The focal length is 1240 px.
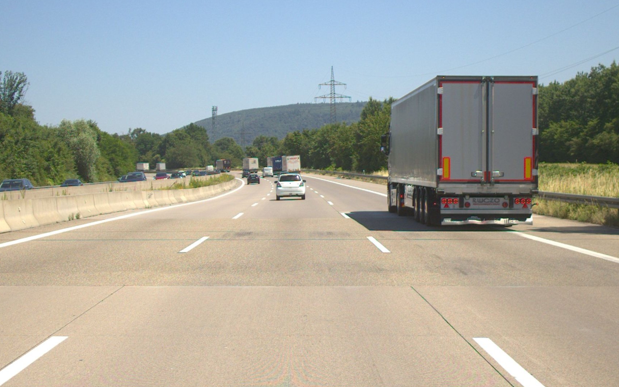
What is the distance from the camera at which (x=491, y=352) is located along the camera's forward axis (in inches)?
413

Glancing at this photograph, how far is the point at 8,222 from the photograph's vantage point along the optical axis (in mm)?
30724

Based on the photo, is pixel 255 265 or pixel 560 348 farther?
pixel 255 265

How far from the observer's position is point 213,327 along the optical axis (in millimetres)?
12099

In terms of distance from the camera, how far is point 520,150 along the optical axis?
30.5m

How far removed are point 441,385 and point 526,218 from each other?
22189mm

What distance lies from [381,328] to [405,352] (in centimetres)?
163

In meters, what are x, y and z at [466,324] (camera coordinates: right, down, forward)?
(1.56, 1.30, 12.38)

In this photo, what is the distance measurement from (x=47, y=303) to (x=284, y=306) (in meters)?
2.75

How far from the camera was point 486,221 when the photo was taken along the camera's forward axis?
30502mm

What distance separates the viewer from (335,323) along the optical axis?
40.7ft

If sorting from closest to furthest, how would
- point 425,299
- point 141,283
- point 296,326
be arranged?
1. point 296,326
2. point 425,299
3. point 141,283

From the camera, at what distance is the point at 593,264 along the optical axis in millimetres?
20232

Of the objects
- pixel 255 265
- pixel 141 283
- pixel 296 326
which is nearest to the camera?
pixel 296 326

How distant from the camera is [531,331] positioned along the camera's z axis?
1192 centimetres

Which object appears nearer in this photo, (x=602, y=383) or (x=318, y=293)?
(x=602, y=383)

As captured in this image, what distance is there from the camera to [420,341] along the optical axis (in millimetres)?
11204

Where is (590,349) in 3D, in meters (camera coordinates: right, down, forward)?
(2.43, 1.34, 10.72)

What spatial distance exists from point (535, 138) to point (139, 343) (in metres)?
20.9

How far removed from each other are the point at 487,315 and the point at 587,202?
27.7 meters

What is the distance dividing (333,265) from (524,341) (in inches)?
340

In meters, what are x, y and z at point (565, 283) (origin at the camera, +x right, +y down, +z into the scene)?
(3.53, 1.23, 17.08)

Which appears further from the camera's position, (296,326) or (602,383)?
(296,326)
